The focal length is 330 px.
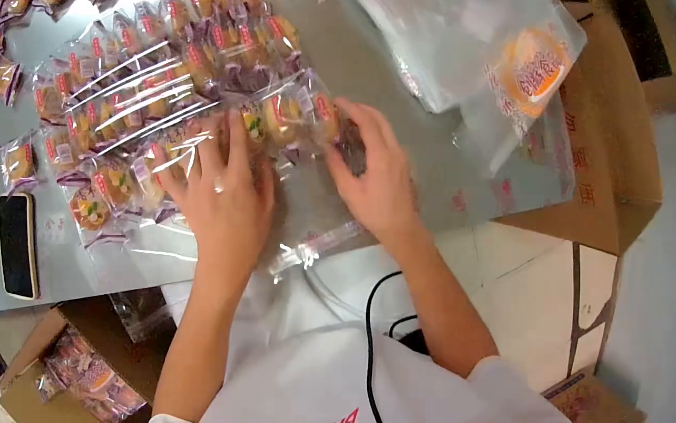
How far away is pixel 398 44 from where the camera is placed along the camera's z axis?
1.263 feet

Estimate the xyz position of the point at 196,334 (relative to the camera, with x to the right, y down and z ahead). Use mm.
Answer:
(-140, 123, 288)

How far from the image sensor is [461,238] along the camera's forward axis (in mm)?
1180

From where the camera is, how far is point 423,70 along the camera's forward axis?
387mm

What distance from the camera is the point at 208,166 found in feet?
0.943

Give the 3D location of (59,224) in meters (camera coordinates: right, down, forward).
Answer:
(-0.393, 0.010, 0.338)

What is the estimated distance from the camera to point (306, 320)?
43.5 centimetres

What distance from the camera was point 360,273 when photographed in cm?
47.0

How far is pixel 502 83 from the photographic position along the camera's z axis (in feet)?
1.335

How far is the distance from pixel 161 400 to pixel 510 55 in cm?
66.8

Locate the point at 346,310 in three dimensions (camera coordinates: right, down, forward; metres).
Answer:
(0.014, 0.138, 0.443)

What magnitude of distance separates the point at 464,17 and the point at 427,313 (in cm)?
41.4

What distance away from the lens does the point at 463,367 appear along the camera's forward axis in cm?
32.4

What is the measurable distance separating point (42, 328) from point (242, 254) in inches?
24.93

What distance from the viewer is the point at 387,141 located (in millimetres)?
319
